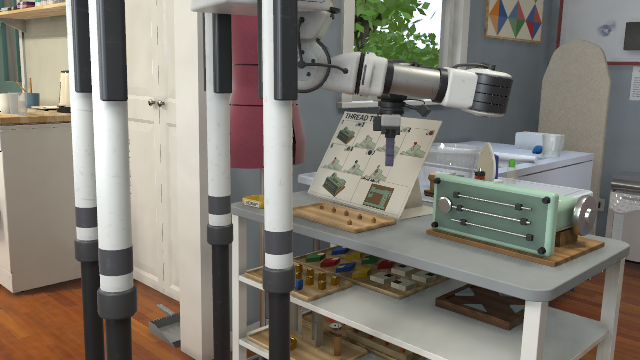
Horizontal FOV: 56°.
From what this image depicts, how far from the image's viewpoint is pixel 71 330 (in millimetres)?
2609

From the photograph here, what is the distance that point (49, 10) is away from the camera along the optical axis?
10.720ft

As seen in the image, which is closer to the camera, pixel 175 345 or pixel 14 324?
pixel 175 345

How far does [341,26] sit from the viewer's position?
2651mm

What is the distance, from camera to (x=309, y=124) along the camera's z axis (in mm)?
2597

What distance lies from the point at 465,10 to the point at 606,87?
2.842 feet

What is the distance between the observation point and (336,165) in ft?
6.241

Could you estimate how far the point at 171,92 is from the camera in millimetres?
2779

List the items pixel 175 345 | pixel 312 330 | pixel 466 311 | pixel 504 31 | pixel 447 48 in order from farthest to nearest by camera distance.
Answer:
pixel 504 31, pixel 447 48, pixel 175 345, pixel 312 330, pixel 466 311

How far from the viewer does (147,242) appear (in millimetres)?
3093

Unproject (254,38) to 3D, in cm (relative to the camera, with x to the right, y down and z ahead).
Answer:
(-20.6, -44.6, 188.5)

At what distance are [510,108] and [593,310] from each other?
1440 mm

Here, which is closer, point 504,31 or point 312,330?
point 312,330

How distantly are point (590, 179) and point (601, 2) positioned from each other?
1.432 meters

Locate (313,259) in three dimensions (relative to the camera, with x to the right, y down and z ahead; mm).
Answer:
(-21, 256, 1924)

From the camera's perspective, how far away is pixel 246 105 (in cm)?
194.6

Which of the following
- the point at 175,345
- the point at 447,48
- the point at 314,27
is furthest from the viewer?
the point at 447,48

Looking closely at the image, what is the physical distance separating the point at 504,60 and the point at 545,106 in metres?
0.436

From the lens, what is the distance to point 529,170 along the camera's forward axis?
8.466ft

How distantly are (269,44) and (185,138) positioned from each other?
136.1 centimetres

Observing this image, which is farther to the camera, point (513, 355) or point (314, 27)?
point (513, 355)

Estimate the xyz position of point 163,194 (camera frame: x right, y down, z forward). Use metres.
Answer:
(-0.764, 0.071, 2.922)

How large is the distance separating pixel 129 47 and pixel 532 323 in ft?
8.163
